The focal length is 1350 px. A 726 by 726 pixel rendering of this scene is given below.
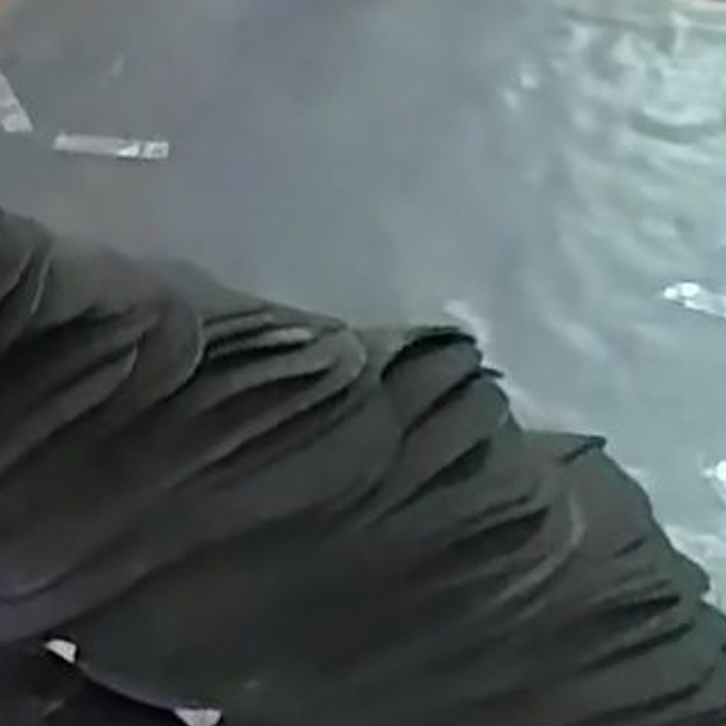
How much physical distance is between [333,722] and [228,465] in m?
0.103

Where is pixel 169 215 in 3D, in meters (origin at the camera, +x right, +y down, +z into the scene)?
(-0.119, -0.091, 0.821)

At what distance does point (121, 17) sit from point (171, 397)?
1.883 feet

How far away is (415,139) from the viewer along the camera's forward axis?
84.0 centimetres

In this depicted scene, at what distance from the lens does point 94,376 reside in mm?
446

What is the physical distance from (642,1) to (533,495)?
0.587 meters

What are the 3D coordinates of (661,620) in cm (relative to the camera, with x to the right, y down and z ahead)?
(10.4, 8.9, 48.5)

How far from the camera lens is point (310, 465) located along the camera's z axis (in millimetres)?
462

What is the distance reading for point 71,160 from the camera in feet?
2.582

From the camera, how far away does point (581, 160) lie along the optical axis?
0.813 m

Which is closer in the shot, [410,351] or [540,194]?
[410,351]

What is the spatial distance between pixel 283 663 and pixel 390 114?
1.552 feet

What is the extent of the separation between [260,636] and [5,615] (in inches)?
3.74

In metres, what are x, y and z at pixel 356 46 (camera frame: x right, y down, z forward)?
(-0.005, -0.220, 0.925)

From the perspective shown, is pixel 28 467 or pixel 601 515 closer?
pixel 28 467

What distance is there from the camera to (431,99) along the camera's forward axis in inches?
33.40

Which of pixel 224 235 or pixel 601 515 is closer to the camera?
pixel 601 515

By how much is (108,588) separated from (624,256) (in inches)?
15.42

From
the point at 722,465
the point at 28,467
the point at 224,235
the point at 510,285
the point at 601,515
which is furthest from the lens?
the point at 224,235

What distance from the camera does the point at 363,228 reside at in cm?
81.1

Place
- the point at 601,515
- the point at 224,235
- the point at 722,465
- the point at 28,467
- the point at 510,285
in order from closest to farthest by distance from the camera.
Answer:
the point at 28,467
the point at 601,515
the point at 722,465
the point at 510,285
the point at 224,235

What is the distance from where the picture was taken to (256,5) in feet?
3.110

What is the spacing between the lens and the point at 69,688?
0.502 metres
